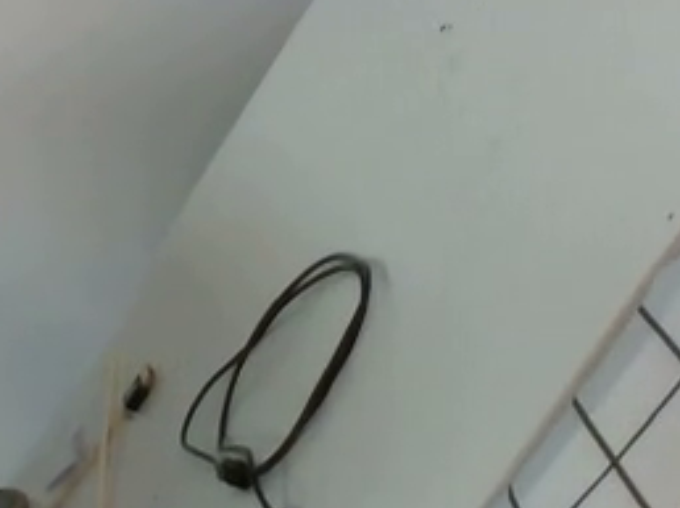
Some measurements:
> From the camera's point of view, is the spot at pixel (109, 390) more than 90 in away? (yes/no)
No.
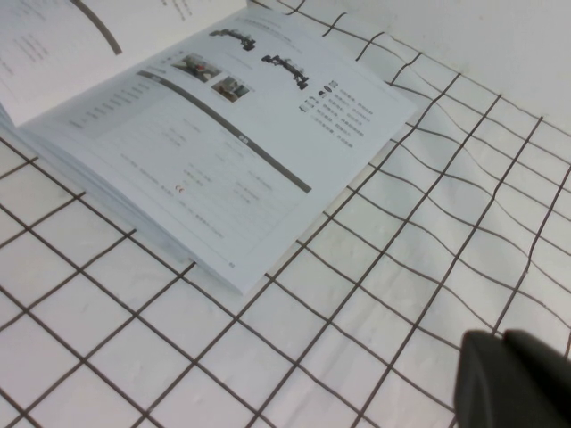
> From the camera's point of view, is the spot at pixel (554, 41) more than 50 in away? (yes/no)
No.
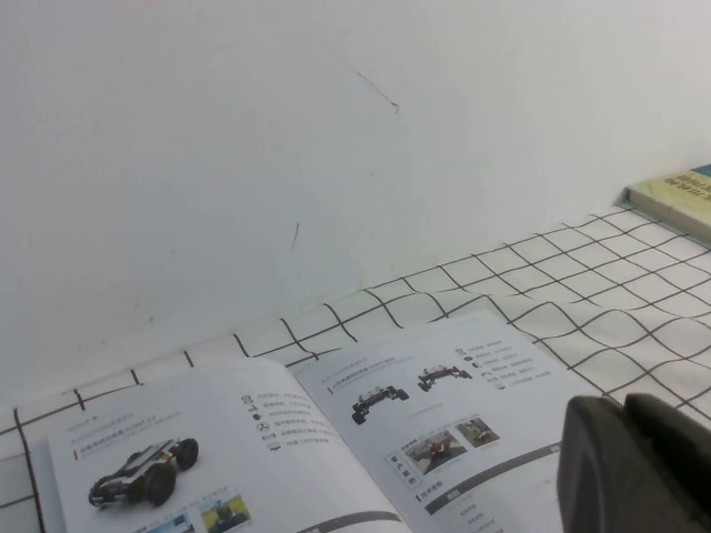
> From the camera's point of view, is the spot at pixel (161, 50) more than 30 in away? (yes/no)
No.
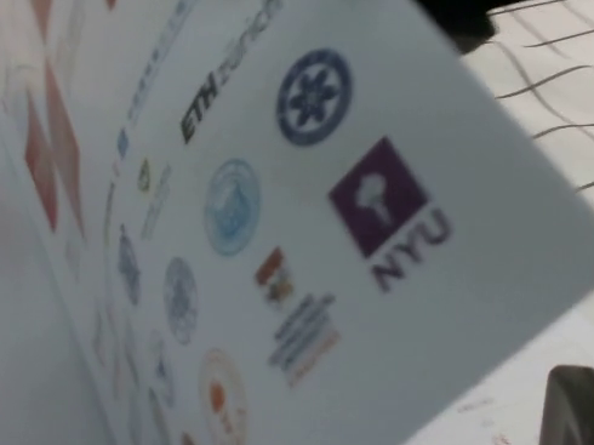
> From the camera's point of view, is the spot at pixel (550, 395) more than 3 in away? (yes/no)
Yes.
